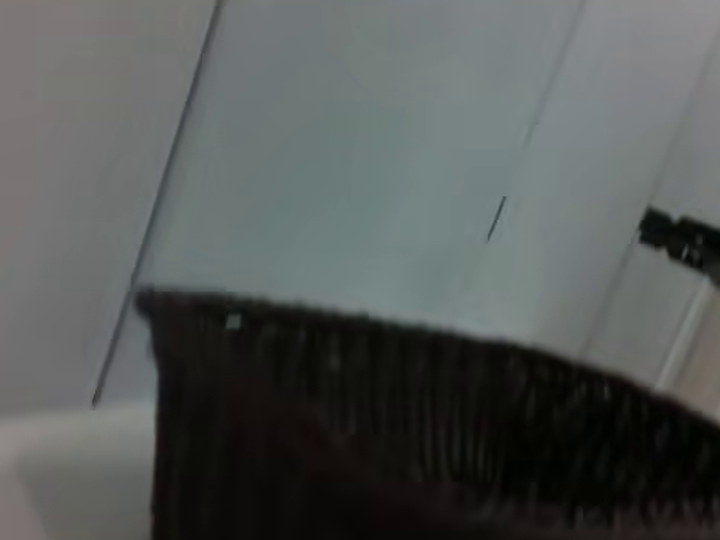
the point at [52, 455] camera range (cm) ... 50
depth to the point at [457, 478] (cm) ... 65
the point at [457, 478] to the point at [472, 354] dist (cm) ... 9
